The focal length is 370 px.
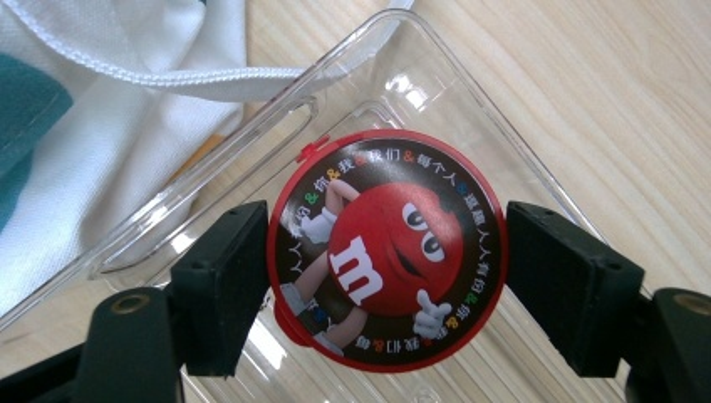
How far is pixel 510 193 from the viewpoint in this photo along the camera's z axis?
181mm

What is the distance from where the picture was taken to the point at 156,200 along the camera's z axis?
3.85 inches

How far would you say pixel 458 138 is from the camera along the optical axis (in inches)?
7.10

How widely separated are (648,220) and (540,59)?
0.099m

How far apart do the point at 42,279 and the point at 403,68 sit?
0.166m

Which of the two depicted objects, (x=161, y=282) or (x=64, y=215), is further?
(x=161, y=282)

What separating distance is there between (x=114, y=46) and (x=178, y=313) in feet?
0.257

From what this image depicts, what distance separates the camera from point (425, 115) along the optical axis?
0.590 ft

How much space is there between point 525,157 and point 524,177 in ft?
0.033

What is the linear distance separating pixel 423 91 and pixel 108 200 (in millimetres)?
142

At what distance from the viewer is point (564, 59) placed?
0.185 meters

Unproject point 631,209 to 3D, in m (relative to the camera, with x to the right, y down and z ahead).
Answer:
(0.141, 0.004, 0.185)

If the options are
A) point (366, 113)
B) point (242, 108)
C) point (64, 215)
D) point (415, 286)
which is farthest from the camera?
point (366, 113)

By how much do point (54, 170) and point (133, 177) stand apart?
0.022m

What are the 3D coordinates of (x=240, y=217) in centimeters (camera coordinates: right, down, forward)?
(-2.7, 0.4, 8.6)

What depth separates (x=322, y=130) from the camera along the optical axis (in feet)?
0.579

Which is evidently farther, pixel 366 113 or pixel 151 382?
pixel 366 113

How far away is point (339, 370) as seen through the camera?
0.172 metres

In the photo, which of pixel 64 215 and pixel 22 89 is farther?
pixel 64 215

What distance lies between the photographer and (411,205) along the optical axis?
78mm

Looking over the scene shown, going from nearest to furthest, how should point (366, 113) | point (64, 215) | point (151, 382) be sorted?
point (151, 382), point (64, 215), point (366, 113)

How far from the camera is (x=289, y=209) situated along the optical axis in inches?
3.12

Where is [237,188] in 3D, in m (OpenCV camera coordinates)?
(-0.055, -0.006, 0.171)
